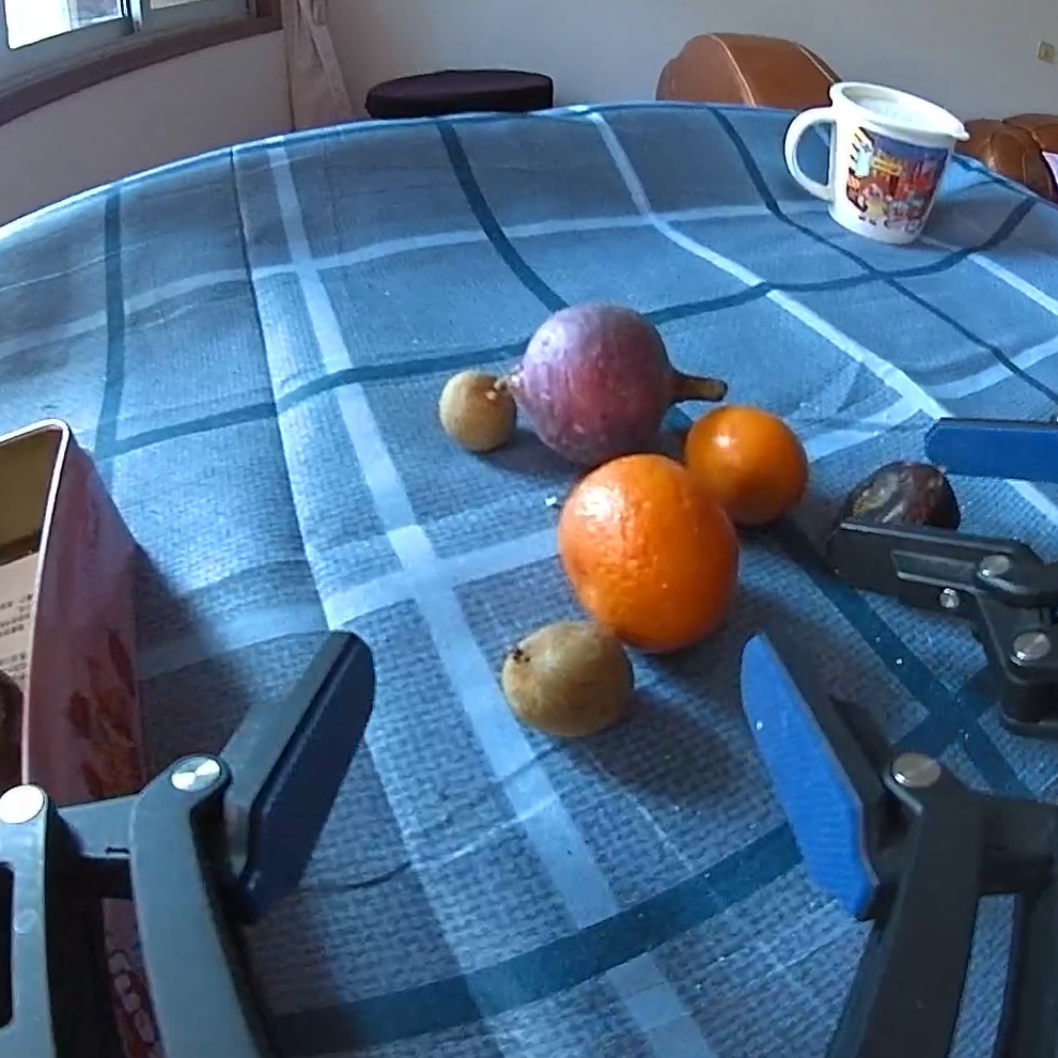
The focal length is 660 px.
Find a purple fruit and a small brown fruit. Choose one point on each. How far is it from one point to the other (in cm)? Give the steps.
Purple fruit: at (595, 384), depth ≈ 18.2 cm
Small brown fruit: at (569, 678), depth ≈ 13.1 cm
Difference across the image ≈ 6.8 cm
Depth difference = 18.2 - 13.1 = 5.1 cm
Distance = sqrt(difference across the image^2 + depth difference^2) = sqrt(6.8^2 + 5.1^2) = 8.5 cm
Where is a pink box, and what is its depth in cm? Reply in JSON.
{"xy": [80, 587], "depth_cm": 12.7}
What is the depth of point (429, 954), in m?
0.102
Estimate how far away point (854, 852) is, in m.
0.062
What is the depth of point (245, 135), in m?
1.686
